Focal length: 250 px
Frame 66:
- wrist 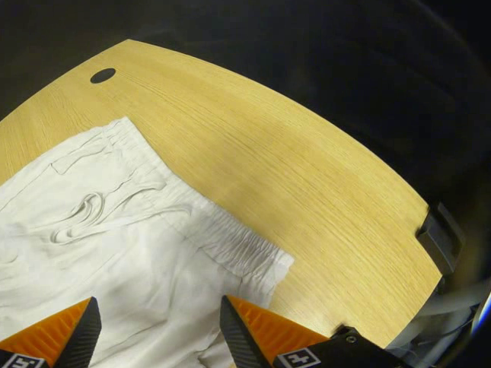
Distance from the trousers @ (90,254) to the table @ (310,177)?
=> 24.1 centimeters
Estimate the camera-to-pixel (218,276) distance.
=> 18.6 centimeters
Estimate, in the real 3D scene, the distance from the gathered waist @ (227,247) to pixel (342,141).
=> 21.0 centimeters
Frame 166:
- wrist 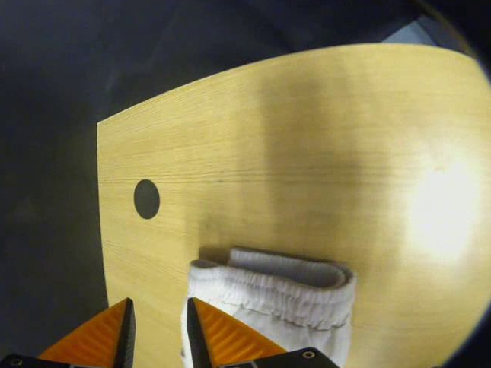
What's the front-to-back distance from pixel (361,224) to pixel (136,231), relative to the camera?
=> 14.0 centimeters
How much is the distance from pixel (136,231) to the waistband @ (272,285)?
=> 23.4 centimeters
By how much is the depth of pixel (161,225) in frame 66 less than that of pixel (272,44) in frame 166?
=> 29.6 centimeters
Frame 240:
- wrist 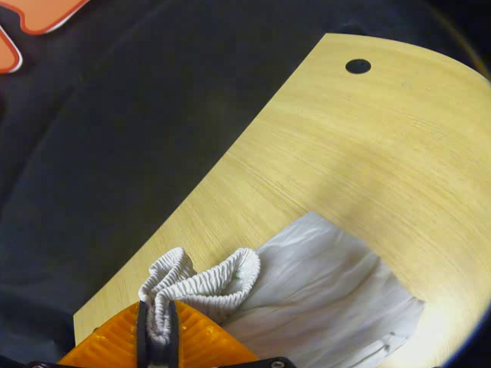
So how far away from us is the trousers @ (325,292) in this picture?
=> 17.1 centimeters
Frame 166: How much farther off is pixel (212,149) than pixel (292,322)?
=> 10.0 centimeters
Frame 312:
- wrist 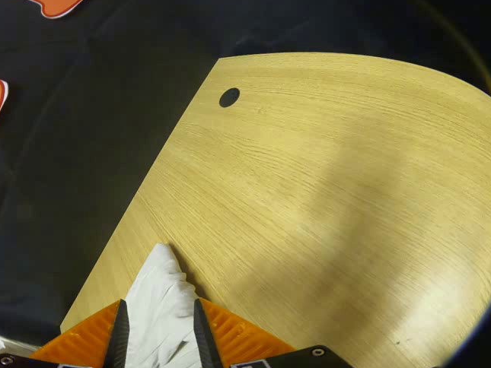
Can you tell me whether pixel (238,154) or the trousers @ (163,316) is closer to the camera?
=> the trousers @ (163,316)
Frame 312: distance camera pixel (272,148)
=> 36.3 centimeters
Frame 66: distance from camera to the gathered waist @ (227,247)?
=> 20.2 centimeters
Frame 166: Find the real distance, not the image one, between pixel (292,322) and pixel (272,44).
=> 60.1 centimeters
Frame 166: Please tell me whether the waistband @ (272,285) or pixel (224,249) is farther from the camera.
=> pixel (224,249)
